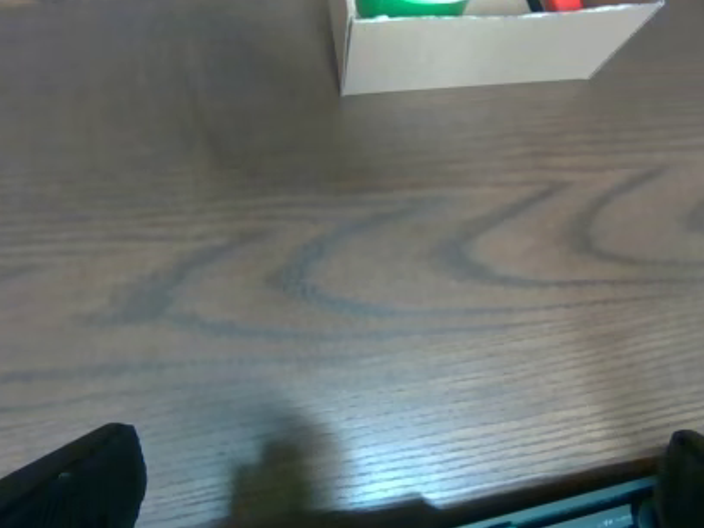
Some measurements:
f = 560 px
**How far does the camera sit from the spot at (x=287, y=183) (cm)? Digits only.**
38.6

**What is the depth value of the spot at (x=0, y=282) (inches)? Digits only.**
14.4

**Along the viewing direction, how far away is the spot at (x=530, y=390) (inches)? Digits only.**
14.7

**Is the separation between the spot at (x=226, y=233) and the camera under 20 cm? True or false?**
False

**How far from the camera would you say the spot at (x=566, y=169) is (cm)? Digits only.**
40.0

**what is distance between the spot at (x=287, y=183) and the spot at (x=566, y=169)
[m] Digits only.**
0.202

